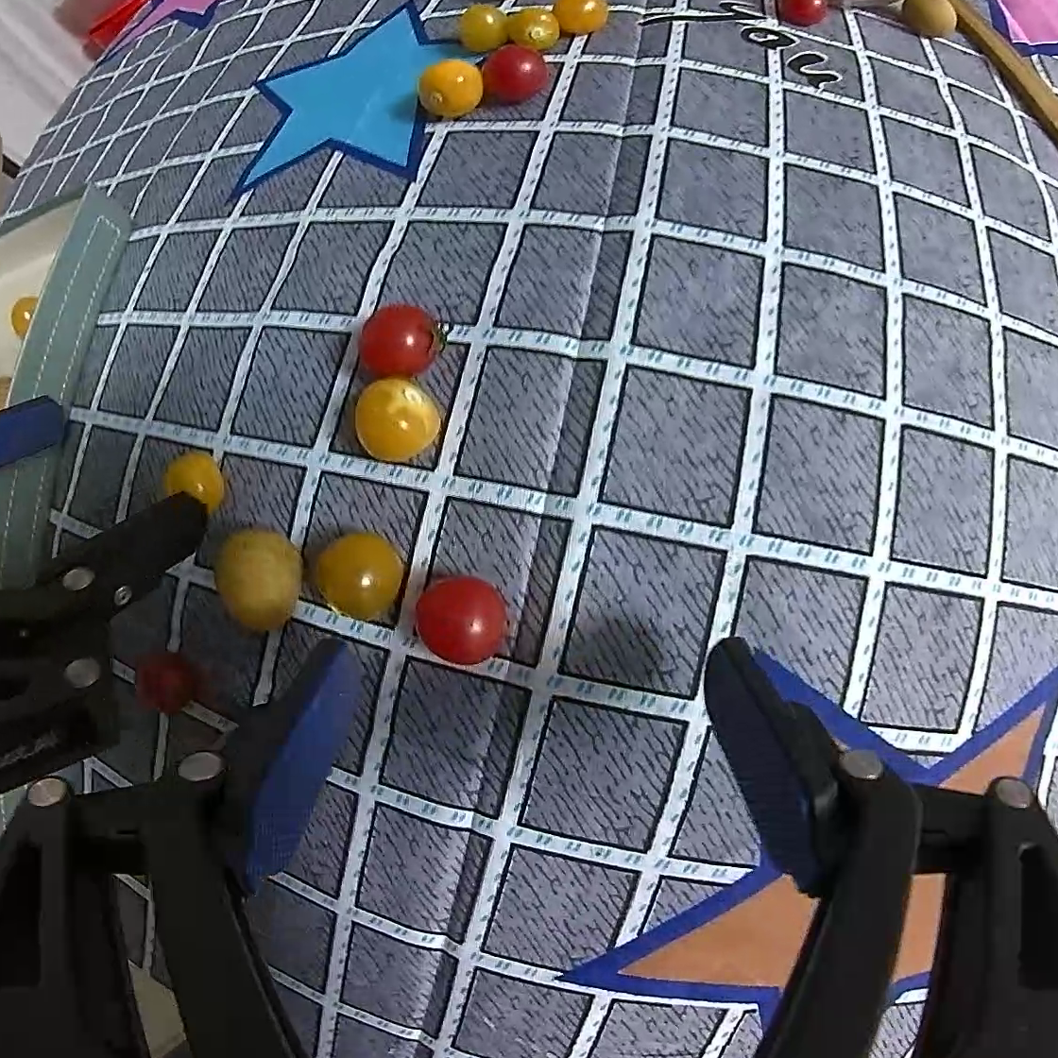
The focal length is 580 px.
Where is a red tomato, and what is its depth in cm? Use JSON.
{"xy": [461, 614], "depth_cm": 13.0}
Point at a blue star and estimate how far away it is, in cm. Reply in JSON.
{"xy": [351, 103], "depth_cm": 19.2}
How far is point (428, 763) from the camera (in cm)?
14.0
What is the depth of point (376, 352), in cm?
14.8
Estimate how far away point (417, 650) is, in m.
0.145
